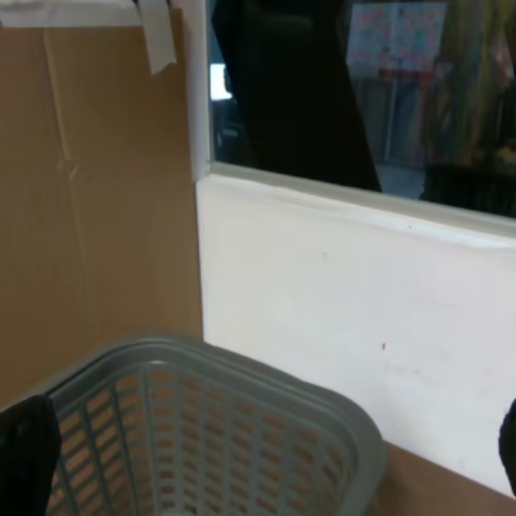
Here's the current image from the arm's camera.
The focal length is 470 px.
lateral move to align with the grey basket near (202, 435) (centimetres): left by 8
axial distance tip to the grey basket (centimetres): 30
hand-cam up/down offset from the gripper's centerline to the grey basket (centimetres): down by 32
